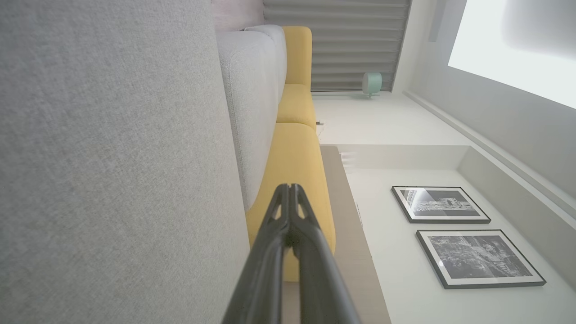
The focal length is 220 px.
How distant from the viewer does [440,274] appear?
117.4 cm

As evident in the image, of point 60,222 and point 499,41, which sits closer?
point 60,222

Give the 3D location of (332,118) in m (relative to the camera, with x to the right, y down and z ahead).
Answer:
(0.534, -0.637, 2.650)

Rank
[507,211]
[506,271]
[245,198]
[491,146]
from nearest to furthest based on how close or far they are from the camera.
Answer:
[245,198], [506,271], [507,211], [491,146]

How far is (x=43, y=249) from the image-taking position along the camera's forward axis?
11.1 centimetres

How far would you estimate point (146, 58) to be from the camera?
18.1cm

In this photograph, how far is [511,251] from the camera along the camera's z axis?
1.266 meters

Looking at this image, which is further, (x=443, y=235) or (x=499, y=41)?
(x=499, y=41)

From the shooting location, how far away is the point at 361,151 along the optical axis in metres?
2.103

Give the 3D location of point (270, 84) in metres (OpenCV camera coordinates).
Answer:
(-0.084, -0.412, 1.039)

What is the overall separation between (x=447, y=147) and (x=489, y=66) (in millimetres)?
940

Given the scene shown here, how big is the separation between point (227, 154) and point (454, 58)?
329.2 centimetres

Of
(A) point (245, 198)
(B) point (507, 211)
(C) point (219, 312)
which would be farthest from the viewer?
(B) point (507, 211)

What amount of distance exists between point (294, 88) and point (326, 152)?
3.325ft

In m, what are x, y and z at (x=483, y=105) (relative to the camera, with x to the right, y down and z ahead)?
(1.976, -0.663, 2.151)

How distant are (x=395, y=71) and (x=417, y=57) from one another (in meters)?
0.361

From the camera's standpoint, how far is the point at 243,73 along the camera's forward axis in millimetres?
624

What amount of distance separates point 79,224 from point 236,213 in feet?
1.079

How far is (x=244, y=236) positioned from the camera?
1.738ft

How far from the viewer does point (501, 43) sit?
1.944m

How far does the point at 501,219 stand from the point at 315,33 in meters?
3.193

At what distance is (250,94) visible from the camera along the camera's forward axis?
0.676 metres
